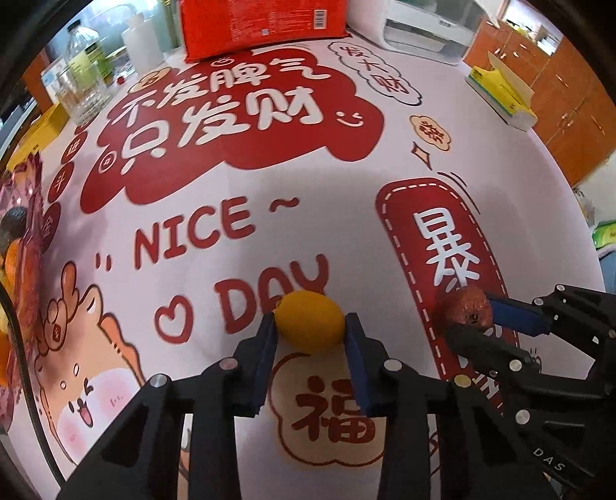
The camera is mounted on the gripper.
Let me know the depth of the small orange at pixel 310,320. Roughly is fine. Answer in a sentence. The camera's distance to the small orange at pixel 310,320 comes out to 106 millimetres.
What distance separates the tabletop at pixel 269,184 from the camera? Roughly is fine. Answer in a sentence. Seen from the camera, the tabletop at pixel 269,184 lies at a depth of 161 millimetres.
What's the spatial distance between the small orange at pixel 310,320 and the tabletop at pixel 269,184? Roughly is fine. Answer in a sentence. The 3D distance between the small orange at pixel 310,320 and the tabletop at pixel 269,184 comes to 102 millimetres.
How far away from the viewer does the spot at 384,327 sit? Roughly is fine. Answer in a sentence. The spot at 384,327 is at a depth of 134 millimetres.
